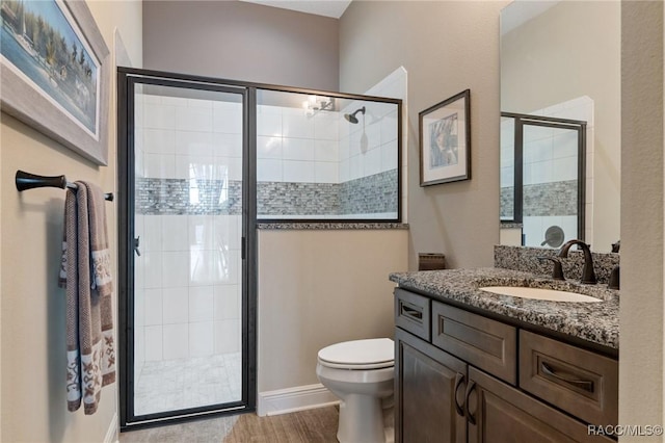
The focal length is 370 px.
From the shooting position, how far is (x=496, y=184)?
177cm

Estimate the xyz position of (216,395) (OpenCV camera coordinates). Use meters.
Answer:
(-0.71, 1.07, 2.30)

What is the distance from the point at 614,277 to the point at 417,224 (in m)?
1.27

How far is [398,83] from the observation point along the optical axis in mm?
2641

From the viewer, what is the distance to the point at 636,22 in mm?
535

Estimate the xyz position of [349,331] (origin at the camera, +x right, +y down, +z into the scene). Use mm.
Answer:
(111, 708, 2418)

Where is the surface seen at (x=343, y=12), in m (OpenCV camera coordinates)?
(0.10, -1.97, 3.53)

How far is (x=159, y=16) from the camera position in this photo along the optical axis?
122 inches

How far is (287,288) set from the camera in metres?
2.29

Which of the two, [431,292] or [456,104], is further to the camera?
[456,104]

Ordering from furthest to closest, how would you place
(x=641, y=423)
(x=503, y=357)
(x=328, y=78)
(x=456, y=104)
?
(x=328, y=78), (x=456, y=104), (x=503, y=357), (x=641, y=423)

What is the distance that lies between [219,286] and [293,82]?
2060 millimetres

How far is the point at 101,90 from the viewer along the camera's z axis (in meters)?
1.51

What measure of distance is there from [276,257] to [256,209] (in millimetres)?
326

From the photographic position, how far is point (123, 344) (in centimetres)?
207

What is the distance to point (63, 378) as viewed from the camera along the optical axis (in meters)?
1.15

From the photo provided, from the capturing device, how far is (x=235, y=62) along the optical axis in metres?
3.34

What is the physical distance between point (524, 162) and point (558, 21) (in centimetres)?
56

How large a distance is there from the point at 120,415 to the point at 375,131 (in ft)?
7.84

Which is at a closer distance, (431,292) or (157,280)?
(431,292)

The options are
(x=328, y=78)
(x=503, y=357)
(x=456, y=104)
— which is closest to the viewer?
(x=503, y=357)

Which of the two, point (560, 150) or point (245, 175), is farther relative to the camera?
point (245, 175)

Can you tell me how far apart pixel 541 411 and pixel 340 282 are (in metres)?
1.58
